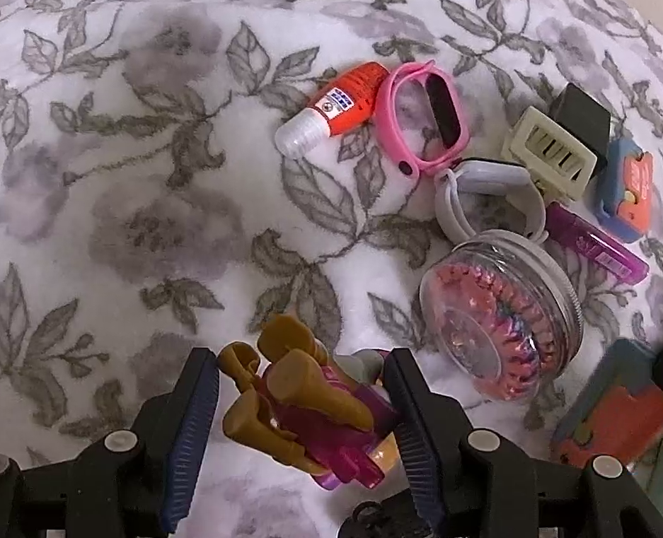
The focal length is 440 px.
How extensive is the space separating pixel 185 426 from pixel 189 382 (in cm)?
1.5

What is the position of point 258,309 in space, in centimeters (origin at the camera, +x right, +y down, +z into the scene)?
(-3.2, 1.8, 19.3)

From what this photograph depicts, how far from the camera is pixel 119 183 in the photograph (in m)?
0.200

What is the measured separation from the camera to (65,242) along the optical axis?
0.613 ft

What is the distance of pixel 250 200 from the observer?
208mm

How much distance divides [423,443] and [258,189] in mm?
157

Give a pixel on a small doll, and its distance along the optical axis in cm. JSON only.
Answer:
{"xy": [306, 399], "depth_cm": 8.8}

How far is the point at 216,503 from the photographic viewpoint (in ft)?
0.539

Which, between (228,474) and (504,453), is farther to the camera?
(228,474)

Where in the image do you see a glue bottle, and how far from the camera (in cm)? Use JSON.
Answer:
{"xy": [342, 102], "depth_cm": 21.1}

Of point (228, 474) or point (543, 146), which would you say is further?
point (543, 146)

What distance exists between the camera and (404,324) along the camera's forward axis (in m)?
0.200

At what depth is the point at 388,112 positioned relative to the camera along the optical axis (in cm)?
20.3

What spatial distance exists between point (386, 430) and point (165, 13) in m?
0.265

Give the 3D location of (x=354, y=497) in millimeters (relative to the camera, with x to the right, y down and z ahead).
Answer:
(12, 101, 174)

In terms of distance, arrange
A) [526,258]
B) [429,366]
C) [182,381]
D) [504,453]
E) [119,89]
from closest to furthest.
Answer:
[504,453] → [182,381] → [526,258] → [429,366] → [119,89]

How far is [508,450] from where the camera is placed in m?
0.075

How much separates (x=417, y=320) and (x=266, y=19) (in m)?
0.199

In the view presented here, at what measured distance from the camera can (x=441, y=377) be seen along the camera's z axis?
7.70 inches

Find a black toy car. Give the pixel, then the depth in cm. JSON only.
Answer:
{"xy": [391, 534], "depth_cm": 14.7}
